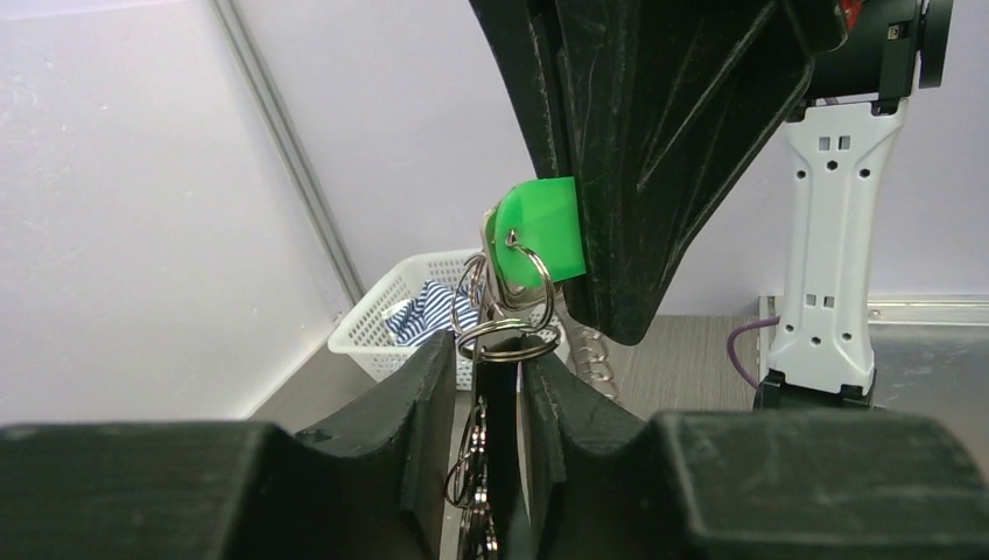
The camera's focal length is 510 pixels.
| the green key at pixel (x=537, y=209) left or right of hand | Right. |
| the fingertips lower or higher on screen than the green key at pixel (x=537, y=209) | Lower. |
